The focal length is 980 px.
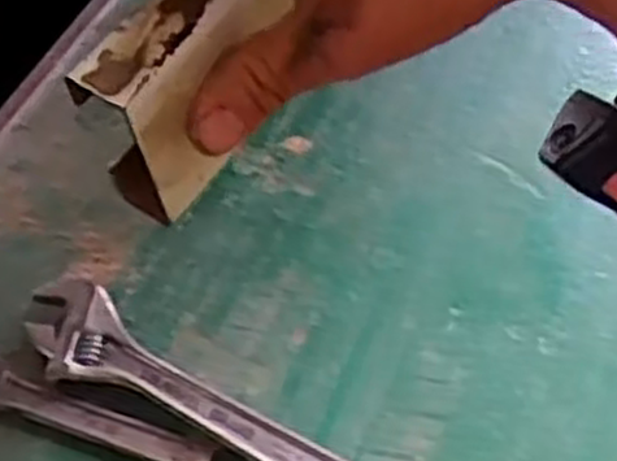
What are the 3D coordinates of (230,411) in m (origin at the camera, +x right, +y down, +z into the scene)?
(-0.051, 0.119, 0.666)

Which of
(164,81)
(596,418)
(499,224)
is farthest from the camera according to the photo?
(499,224)

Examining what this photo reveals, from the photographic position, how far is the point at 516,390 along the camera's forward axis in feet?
2.226

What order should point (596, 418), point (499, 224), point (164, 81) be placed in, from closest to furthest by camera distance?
point (164, 81), point (596, 418), point (499, 224)

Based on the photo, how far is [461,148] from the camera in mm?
785

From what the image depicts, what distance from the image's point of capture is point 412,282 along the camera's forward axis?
28.49 inches

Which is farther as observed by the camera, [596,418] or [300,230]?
[300,230]

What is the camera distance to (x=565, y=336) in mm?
699

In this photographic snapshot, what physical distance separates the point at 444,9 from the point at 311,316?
45.9 cm

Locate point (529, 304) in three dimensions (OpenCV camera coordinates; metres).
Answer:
(0.161, 0.054, 0.712)

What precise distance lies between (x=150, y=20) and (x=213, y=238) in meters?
0.465

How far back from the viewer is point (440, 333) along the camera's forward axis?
2.308 ft

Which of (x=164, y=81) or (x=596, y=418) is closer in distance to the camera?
(x=164, y=81)

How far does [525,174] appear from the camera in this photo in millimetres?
765

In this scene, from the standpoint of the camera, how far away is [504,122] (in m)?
0.782

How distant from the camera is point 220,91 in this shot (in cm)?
30.3

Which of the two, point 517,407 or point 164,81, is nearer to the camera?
point 164,81

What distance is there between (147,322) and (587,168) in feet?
1.521

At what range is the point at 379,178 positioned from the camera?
2.565ft

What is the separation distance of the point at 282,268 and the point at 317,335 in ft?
0.200

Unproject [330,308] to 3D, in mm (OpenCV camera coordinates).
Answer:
(16, 56, 721)

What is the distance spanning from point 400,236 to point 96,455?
0.871ft

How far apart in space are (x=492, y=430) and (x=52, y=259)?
0.348 m
